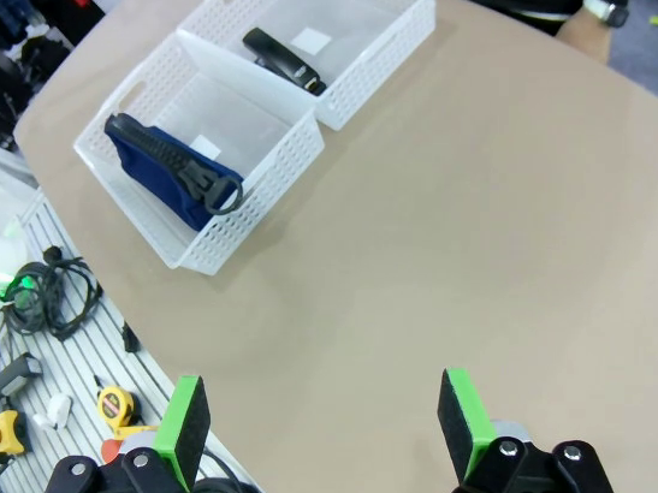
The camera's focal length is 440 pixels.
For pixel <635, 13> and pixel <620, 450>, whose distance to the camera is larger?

pixel <635, 13>

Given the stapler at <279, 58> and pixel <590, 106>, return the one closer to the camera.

pixel <590, 106>

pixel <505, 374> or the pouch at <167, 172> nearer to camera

pixel <505, 374>

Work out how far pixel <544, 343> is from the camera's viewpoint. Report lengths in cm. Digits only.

35.0

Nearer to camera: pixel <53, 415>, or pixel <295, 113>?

pixel <295, 113>

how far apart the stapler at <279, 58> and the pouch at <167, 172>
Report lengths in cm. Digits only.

19.1

